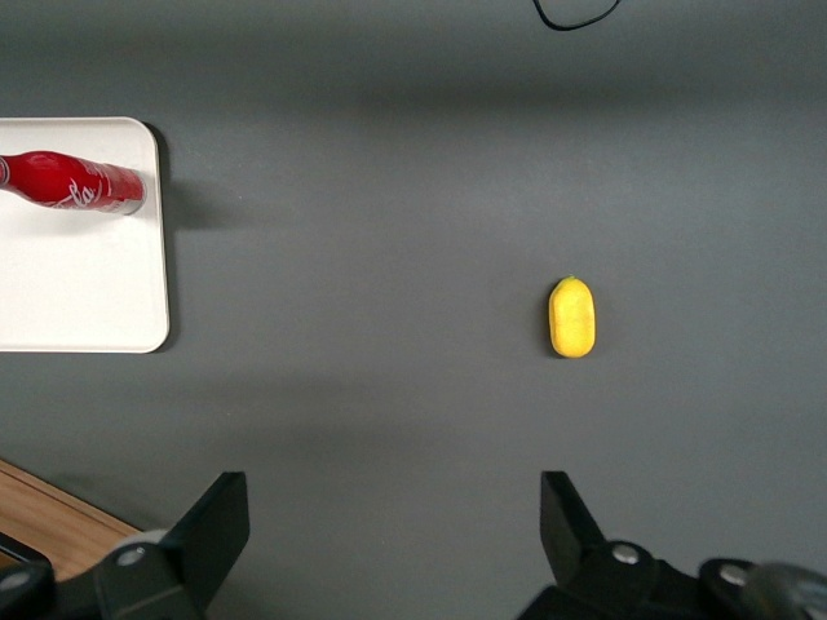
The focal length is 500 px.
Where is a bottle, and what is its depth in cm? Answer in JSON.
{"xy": [53, 180], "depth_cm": 43.7}
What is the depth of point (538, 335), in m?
0.568
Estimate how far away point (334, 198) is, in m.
0.554
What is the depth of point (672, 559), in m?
0.602
